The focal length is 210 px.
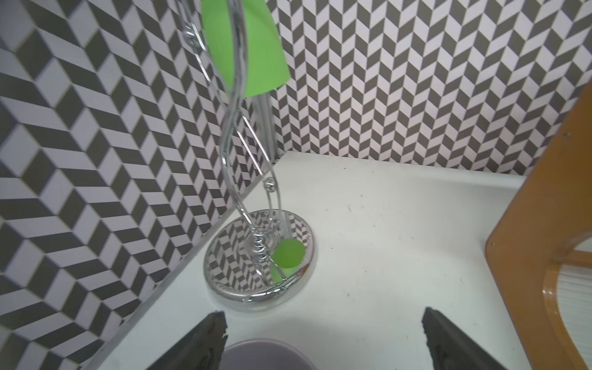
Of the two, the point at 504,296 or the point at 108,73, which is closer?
the point at 108,73

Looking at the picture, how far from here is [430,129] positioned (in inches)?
17.41

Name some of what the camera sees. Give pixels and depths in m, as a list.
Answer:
- grey-purple bowl (262, 355): 0.164 m

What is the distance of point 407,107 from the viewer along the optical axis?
0.431 meters

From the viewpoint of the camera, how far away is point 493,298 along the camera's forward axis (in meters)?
0.233

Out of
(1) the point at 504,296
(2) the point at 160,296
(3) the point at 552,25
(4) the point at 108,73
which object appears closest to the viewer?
(4) the point at 108,73

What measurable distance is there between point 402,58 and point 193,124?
38.2cm

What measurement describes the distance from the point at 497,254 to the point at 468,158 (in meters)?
0.264

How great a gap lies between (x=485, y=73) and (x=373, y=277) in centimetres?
39.1

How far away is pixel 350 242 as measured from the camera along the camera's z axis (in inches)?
12.20

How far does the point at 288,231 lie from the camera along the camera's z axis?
31.0 centimetres

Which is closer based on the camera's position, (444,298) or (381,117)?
(444,298)

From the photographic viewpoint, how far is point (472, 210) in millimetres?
349

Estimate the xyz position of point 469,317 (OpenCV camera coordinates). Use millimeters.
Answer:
(167, 119, 219)

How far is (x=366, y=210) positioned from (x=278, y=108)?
31.7cm

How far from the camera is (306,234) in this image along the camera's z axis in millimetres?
306

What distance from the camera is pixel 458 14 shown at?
1.100 ft

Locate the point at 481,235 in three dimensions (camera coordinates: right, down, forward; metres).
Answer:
(0.252, 0.053, 0.309)
